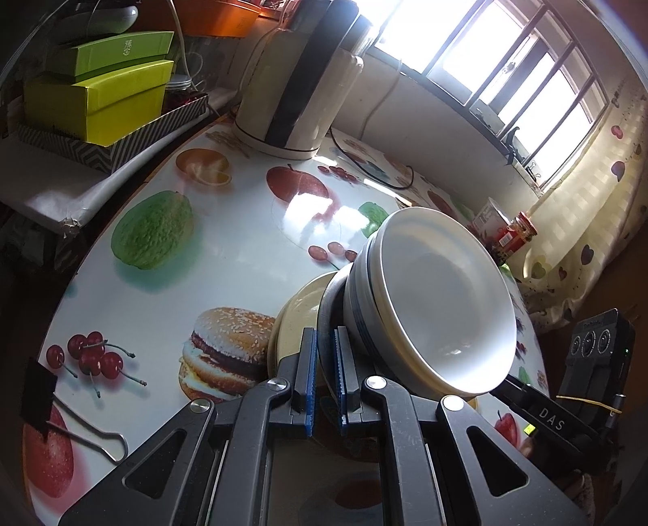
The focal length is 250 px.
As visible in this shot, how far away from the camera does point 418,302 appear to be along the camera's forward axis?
5.88 inches

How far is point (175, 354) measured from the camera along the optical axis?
136mm

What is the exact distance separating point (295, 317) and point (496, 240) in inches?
20.98

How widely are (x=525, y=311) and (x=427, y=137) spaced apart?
0.485 meters

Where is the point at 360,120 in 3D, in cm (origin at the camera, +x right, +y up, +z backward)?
(8.9, 35.4, -50.3)

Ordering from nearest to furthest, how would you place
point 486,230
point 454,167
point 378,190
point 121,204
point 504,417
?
point 121,204
point 504,417
point 378,190
point 486,230
point 454,167

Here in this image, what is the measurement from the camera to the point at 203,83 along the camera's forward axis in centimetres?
34.5

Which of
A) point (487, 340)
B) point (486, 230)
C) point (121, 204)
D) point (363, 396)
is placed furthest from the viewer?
point (486, 230)

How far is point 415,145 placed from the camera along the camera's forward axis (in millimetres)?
534

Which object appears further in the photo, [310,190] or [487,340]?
[310,190]

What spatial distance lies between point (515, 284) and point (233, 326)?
635mm

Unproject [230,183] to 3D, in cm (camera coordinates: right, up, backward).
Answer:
(-10.0, 9.5, -24.5)

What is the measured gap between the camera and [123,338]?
0.122 meters

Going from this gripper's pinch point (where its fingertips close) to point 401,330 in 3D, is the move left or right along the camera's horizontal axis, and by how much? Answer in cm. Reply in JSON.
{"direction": "right", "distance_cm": 3.0}

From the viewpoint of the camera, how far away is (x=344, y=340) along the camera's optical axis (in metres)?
0.101

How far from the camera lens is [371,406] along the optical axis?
0.230ft

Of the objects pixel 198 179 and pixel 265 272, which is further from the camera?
pixel 198 179

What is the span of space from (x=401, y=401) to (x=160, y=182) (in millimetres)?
267

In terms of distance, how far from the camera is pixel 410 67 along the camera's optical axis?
392mm

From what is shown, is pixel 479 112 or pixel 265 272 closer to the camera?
pixel 265 272

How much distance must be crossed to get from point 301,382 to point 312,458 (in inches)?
4.14

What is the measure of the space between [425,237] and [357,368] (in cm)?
9.9

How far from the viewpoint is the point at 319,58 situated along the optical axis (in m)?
0.207

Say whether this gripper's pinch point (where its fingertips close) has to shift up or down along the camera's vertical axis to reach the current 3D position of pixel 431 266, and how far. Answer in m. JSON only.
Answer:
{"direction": "up", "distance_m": 0.038}

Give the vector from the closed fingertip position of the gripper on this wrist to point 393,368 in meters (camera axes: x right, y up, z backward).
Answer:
(0.029, -0.005, 0.037)

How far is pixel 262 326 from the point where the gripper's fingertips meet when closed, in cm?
6.3

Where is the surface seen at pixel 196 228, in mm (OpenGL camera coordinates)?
(-110, 37, -195)
